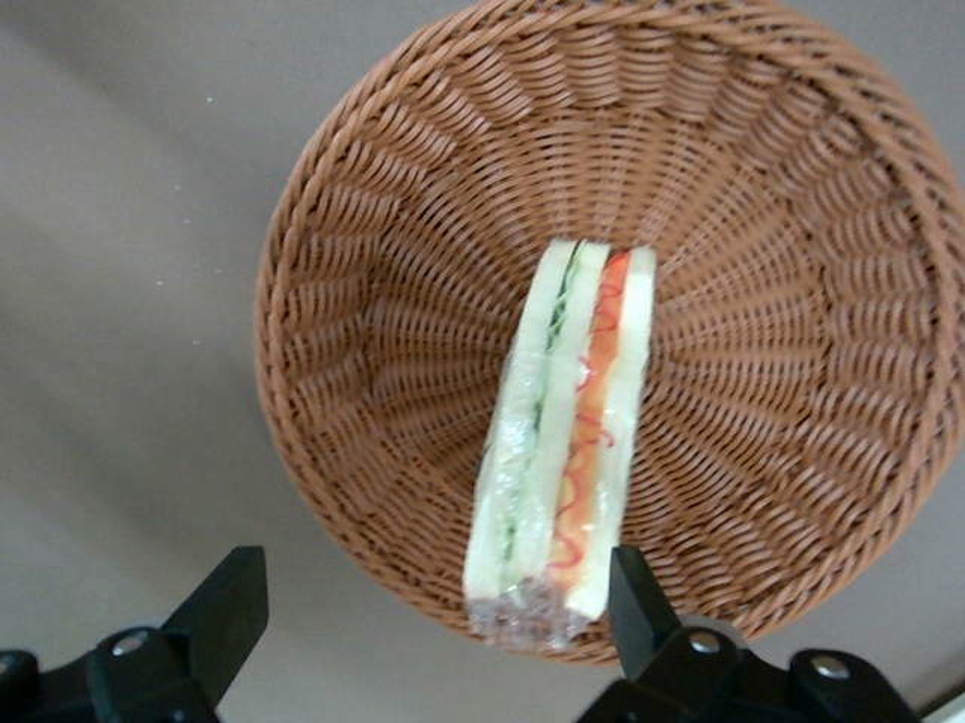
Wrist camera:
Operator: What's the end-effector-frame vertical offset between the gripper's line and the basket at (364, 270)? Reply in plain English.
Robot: In the eye-in-hand camera, the up/down gap between the gripper's aim and the basket at (364, 270) is 7.9 cm up.
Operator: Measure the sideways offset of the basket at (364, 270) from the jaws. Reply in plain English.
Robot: The arm's lateral step to align the jaws with the basket at (364, 270) is 4.7 cm left.
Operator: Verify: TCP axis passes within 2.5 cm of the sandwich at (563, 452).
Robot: no
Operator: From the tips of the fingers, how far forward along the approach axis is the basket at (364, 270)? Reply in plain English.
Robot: Looking down the gripper's axis, the fingertips are behind the basket at (364, 270) by 13.7 cm.
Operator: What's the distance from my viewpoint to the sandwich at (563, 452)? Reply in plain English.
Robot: Looking through the camera, the sandwich at (563, 452) is about 21.0 cm away.
